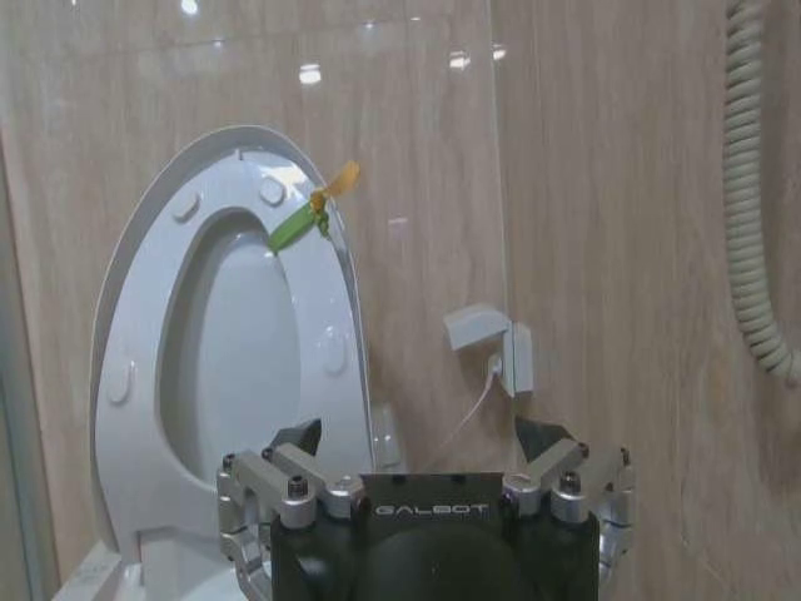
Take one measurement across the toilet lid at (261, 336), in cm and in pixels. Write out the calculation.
Actual size ≈ 38.1 cm
Edges: (93, 351), (361, 328)
Size in pixels = √((361 − 93)² + (351 − 328)²) = 269 px
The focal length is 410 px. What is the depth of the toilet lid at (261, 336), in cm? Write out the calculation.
Depth = focal length × actual size / size in pixels = 410 × 38.1 / 269 = 58.1 cm
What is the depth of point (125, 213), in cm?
88.3
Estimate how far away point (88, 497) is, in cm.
90.0
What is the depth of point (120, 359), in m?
0.565
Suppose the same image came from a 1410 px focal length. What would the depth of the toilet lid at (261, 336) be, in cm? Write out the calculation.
Depth = focal length × actual size / size in pixels = 1410 × 38.1 / 269 = 199.7 cm
